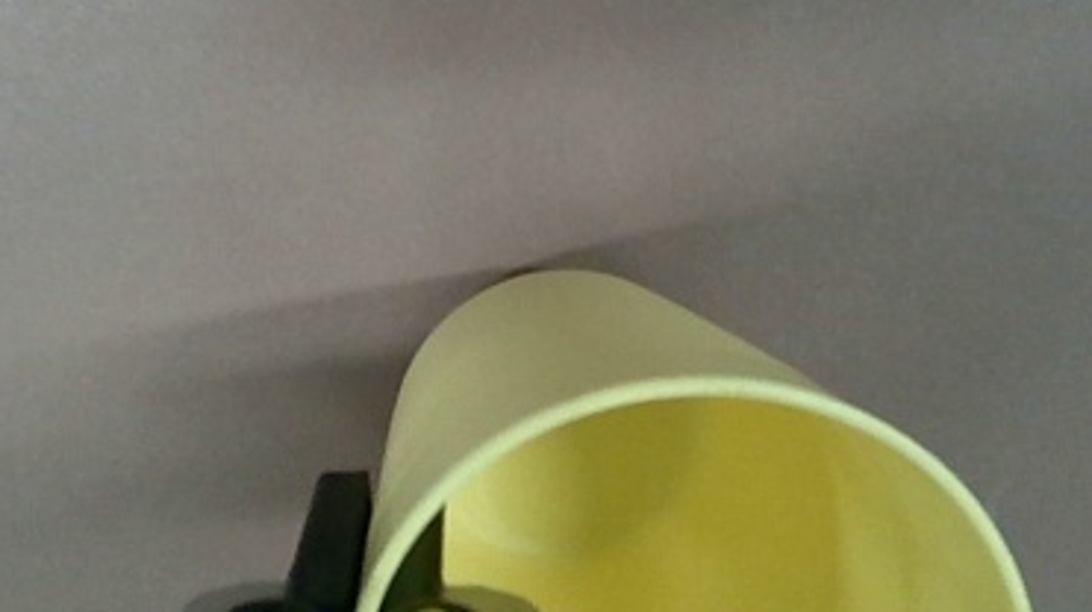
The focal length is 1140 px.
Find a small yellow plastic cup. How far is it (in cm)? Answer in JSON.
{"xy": [625, 466], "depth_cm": 20.4}
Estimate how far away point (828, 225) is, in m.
0.202
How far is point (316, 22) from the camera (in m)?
0.191
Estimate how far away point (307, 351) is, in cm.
20.1
